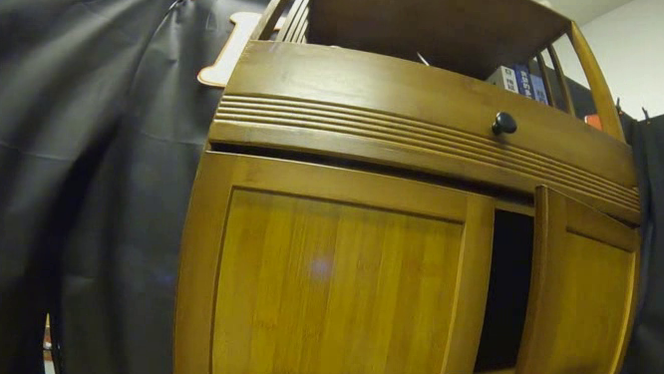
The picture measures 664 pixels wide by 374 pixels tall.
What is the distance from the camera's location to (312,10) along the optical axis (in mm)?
619

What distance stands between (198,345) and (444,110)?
32.7cm

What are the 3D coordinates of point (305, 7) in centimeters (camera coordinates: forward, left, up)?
(55.5, 5.9, 42.1)

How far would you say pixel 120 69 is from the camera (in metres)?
0.540

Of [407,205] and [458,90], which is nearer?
[407,205]

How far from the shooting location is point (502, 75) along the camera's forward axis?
22.38 inches

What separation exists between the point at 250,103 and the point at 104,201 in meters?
0.487

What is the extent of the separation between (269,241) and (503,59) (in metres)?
0.731

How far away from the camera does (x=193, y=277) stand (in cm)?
22.6

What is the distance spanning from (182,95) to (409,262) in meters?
0.690

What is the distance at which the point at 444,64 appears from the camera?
715 millimetres

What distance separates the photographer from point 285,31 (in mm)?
461

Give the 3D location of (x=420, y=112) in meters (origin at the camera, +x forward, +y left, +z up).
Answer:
(0.289, -0.082, 0.083)

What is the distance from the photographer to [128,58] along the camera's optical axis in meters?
0.559

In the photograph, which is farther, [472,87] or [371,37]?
[371,37]

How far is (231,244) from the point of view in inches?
9.39

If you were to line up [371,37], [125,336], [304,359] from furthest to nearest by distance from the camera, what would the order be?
[371,37]
[125,336]
[304,359]

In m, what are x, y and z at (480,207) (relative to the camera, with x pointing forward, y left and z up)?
(0.267, -0.134, -0.018)

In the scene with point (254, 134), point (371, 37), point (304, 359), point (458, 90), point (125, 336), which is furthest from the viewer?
point (371, 37)

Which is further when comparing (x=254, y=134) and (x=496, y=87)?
(x=496, y=87)

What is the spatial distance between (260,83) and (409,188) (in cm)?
17.6

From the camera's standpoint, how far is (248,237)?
24.1cm

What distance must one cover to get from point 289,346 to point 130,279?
539mm
